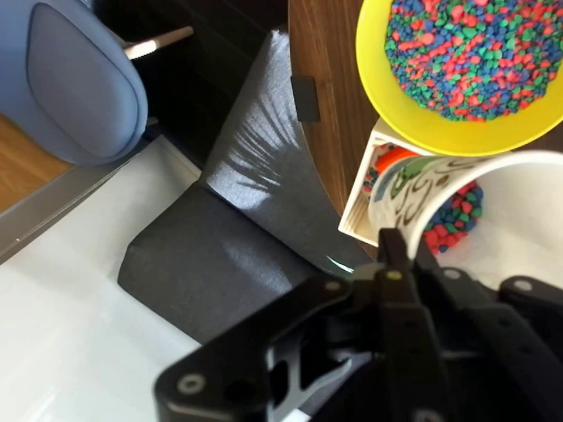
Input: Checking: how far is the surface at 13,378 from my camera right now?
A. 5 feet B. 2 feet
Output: A.
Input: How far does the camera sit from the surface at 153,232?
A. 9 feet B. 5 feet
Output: B.
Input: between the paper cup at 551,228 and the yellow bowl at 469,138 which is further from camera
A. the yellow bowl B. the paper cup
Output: A.
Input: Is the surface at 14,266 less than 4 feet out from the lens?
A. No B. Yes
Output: A.
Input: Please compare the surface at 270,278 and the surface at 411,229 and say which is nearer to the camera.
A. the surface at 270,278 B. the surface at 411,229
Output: B.
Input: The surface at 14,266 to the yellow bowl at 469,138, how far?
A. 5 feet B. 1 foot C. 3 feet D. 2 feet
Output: A.
